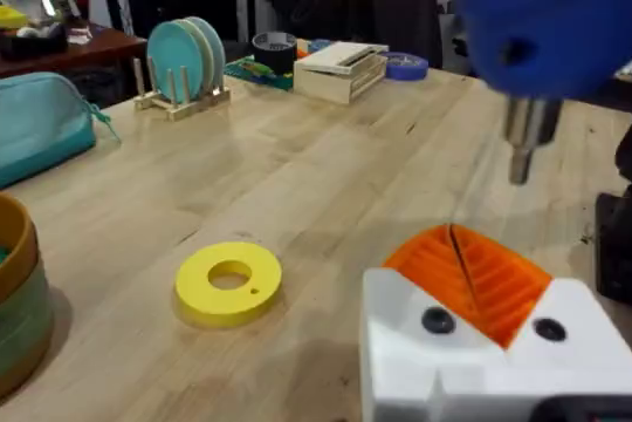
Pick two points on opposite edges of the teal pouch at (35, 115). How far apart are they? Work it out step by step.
True size ≈ 12.0 cm
Opposite edges: (35, 73), (35, 174)
Size in pixels = 174 − 73 = 101 px
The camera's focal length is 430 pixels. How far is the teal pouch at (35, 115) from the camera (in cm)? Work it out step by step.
Distance = focal length × true size ÷ size in pixels = 430 × 12.0 ÷ 101 = 51.1 cm
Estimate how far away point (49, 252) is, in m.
0.40
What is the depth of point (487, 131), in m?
0.69
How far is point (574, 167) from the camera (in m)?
0.61
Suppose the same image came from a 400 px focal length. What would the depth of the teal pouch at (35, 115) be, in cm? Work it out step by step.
Distance = focal length × true size ÷ size in pixels = 400 × 12.0 ÷ 101 = 47.5 cm
